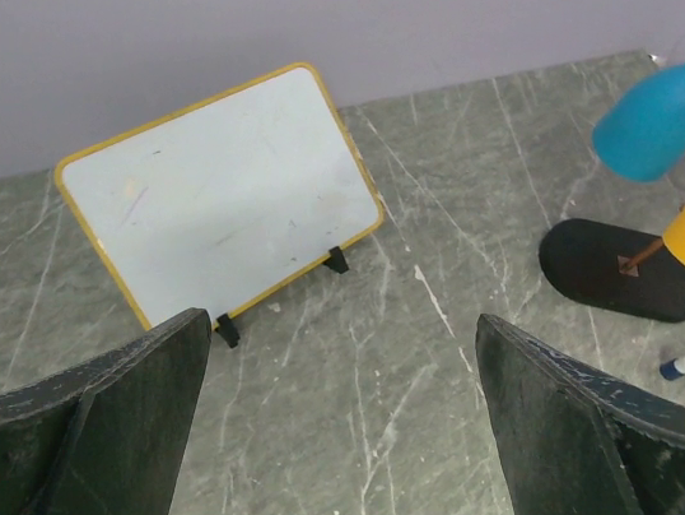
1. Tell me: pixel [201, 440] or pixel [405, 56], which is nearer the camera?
pixel [201, 440]
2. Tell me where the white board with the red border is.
The white board's border is yellow, not red, and it is on the left side of the grey surface.
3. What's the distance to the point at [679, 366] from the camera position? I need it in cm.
55.4
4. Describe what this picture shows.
Two dark gripper fingers reach over a grey marble-patterned surface holding a white board with a yellow border and black feet, with a blue object and a dark rounded base at the right.
